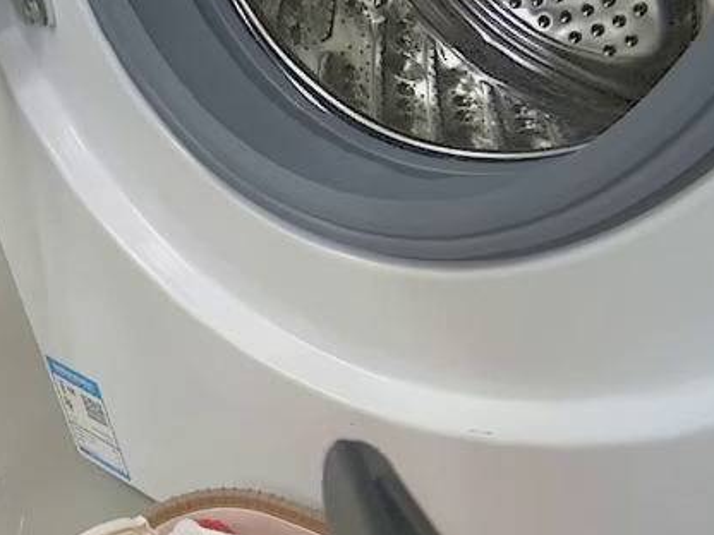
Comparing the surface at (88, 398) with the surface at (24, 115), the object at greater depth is the surface at (88, 398).
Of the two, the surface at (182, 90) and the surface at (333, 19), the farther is the surface at (333, 19).
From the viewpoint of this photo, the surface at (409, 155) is 0.43 m away.
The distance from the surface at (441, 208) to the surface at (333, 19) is 0.32 m.
